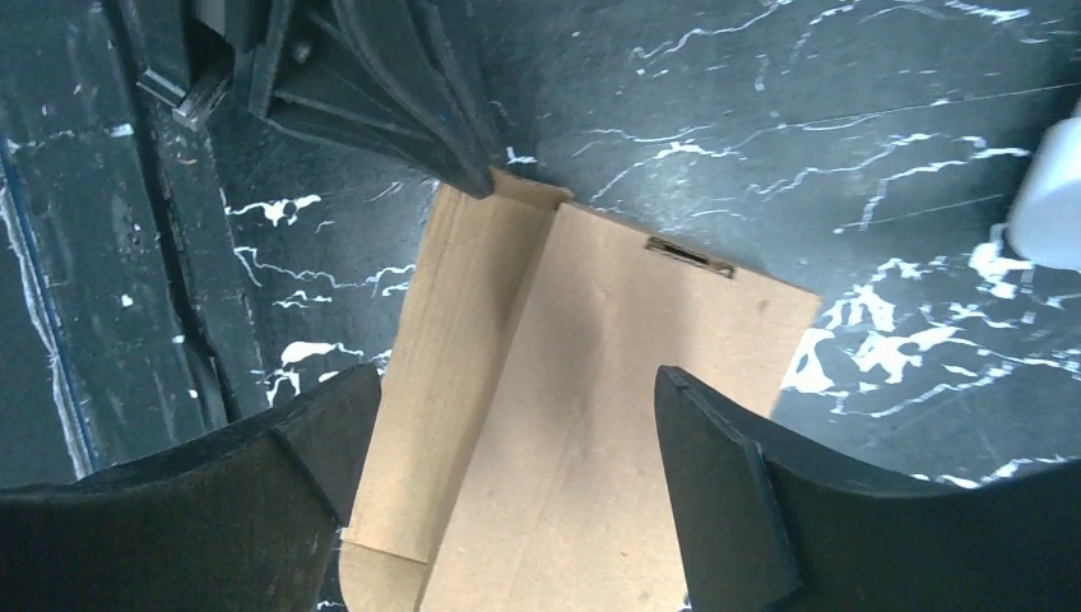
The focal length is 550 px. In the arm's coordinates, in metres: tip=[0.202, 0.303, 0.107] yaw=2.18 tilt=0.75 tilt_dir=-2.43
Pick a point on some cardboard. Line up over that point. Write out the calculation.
Cardboard: pixel (561, 529)
Where the gripper would land: (527, 349)
Gap right in the image ≈ 0.011 m
Gap up in the image ≈ -0.066 m
Image right, in the arm's axes = (cos(yaw), sin(yaw)) = (cos(2.18), sin(2.18)) = (-0.572, 0.820)
Image up, in the arm's axes = (-sin(yaw), cos(yaw)) = (-0.820, -0.572)
Move = gap right × image right + gap up × image up = 0.011 × (-0.572, 0.820) + (-0.066) × (-0.820, -0.572) = (0.048, 0.047) m
Goal = tip + move = (0.202, 0.303) + (0.048, 0.047) = (0.250, 0.350) m
Length of the move = √(0.048² + 0.047²) = 0.067 m
Already lined up (within 0.02 m)? 0.067 ≥ 0.02, so no
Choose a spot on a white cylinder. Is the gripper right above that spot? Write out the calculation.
White cylinder: pixel (1045, 216)
Where the gripper would land: (527, 349)
Gap right in the image ≈ 0.178 m
Gap up in the image ≈ 0.044 m
Image right, in the arm's axes = (cos(yaw), sin(yaw)) = (cos(2.18), sin(2.18)) = (-0.572, 0.820)
Image up, in the arm's axes = (-sin(yaw), cos(yaw)) = (-0.820, -0.572)
Move = gap right × image right + gap up × image up = 0.178 × (-0.572, 0.820) + 0.044 × (-0.820, -0.572) = (-0.138, 0.121) m
Goal = tip + move = (0.202, 0.303) + (-0.138, 0.121) = (0.064, 0.424) m
Length of the move = √((-0.138)² + 0.121²) = 0.184 m
Lined up (within 0.02 m)? 0.184 ≥ 0.02, so no
